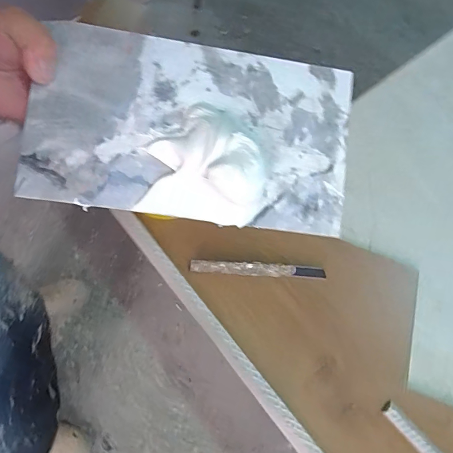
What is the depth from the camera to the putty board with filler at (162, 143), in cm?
31.8
